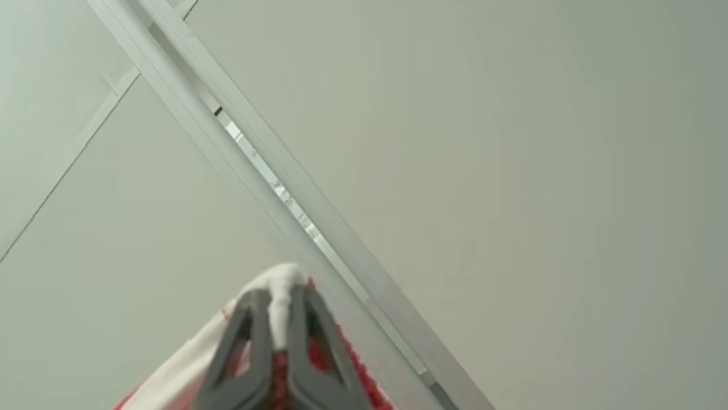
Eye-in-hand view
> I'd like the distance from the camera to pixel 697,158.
48.4 cm
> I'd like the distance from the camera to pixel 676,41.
49.0 cm
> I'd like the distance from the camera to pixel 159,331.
61.0 cm
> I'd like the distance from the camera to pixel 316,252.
57.5 cm
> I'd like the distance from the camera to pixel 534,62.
51.8 cm
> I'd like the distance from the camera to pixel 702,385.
48.0 cm
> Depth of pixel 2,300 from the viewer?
67.4 cm
